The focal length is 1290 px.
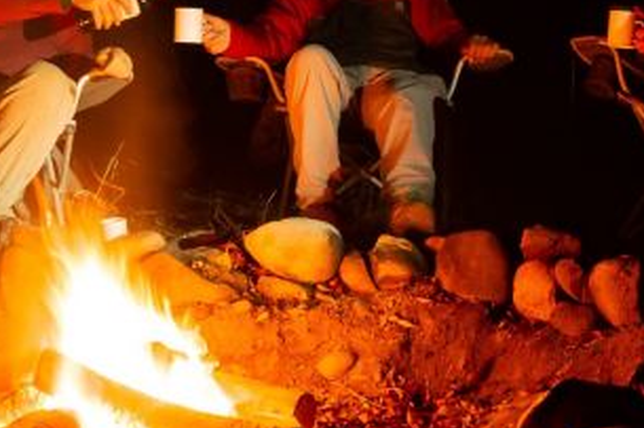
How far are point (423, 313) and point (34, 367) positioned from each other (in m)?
1.24

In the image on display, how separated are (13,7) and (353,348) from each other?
5.74 feet

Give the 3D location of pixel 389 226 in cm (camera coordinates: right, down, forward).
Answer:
(25, 5, 476)

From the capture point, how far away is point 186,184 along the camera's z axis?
21.8 feet

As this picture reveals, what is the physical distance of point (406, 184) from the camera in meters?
4.70

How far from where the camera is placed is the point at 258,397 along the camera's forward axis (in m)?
3.85

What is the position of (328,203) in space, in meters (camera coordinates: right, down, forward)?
(0.02, -0.04, 4.76)

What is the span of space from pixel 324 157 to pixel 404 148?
0.30 metres

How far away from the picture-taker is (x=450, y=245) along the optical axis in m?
4.32

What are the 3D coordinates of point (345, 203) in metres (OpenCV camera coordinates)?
(0.09, -0.04, 4.95)

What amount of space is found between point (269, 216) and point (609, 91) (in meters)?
1.43

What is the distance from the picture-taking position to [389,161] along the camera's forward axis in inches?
189

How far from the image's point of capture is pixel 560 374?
4.02m

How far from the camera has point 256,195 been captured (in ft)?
20.4

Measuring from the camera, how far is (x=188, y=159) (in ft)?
22.8

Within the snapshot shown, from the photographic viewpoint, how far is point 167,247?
4771mm

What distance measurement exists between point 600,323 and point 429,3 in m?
1.62

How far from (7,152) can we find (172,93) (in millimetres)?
2431
